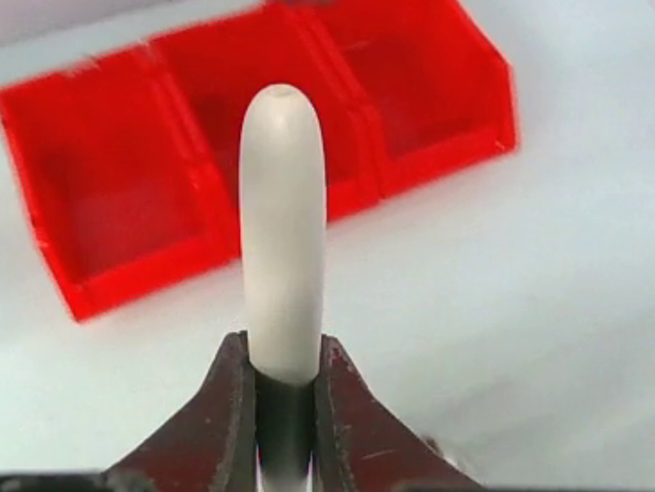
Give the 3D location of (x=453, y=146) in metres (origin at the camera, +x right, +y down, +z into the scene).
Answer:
(0.094, -0.075, 0.537)

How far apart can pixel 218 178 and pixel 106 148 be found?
0.14 meters

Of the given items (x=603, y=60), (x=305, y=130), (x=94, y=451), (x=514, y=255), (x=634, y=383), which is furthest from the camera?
(x=603, y=60)

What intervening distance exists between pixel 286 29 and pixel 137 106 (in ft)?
0.43

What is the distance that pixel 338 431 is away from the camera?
91 mm

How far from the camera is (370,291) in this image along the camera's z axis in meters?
0.53

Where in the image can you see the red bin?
(194, 105)

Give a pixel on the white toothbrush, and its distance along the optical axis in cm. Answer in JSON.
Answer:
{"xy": [284, 219], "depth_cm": 10.6}

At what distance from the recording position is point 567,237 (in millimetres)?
558

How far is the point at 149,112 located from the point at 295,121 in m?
0.47

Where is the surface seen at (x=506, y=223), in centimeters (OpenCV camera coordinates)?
(14.1, -1.7, 56.2)

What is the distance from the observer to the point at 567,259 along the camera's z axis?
1.801 ft

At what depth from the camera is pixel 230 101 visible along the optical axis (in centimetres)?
59.2

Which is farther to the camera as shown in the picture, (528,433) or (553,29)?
(553,29)

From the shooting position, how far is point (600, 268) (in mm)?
545

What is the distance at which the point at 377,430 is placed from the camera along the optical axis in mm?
93

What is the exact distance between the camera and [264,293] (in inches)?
4.49

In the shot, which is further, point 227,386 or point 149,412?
point 149,412

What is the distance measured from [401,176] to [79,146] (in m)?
0.26
